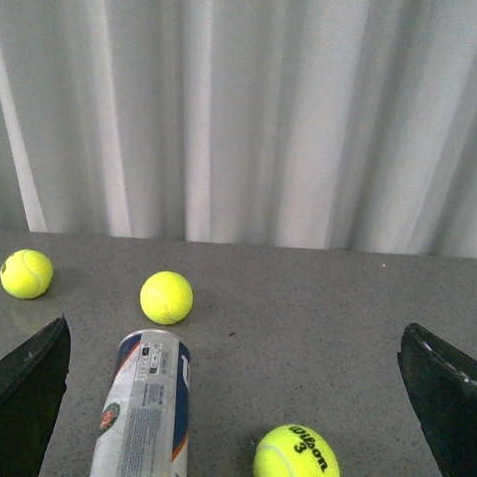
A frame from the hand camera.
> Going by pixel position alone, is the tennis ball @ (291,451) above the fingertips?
no
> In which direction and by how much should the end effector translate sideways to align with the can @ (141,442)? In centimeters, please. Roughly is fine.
left: 5 centimeters
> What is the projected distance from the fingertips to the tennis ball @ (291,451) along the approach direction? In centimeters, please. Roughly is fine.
11 centimeters
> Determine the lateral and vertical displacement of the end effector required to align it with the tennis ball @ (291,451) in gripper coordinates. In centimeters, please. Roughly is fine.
right: 7 centimeters, down: 23 centimeters
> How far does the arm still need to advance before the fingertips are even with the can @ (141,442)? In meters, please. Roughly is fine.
0.11 meters
